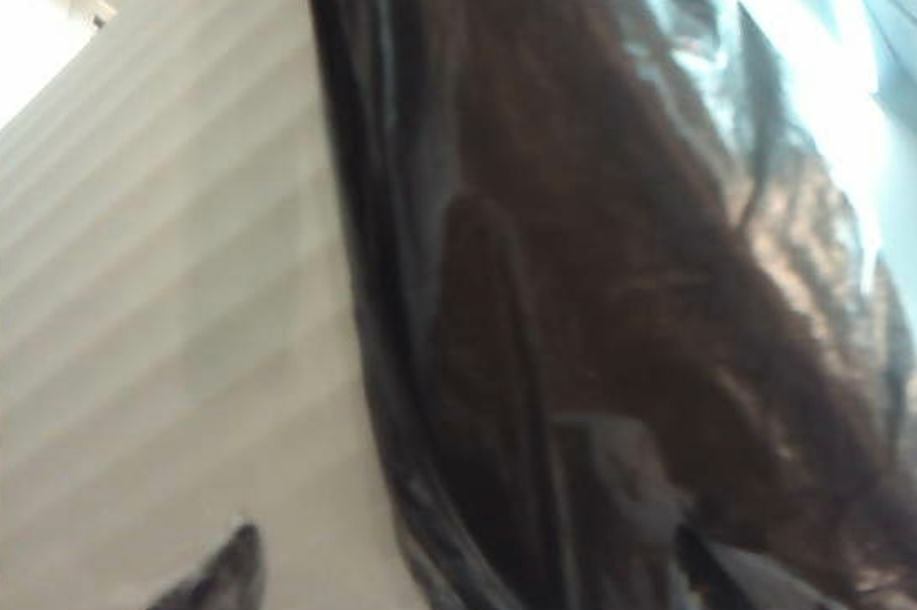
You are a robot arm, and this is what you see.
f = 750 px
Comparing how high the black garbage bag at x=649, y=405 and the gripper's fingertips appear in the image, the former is higher.
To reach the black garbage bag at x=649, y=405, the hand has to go right.
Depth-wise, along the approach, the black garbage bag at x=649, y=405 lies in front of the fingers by 0.6 centimetres.
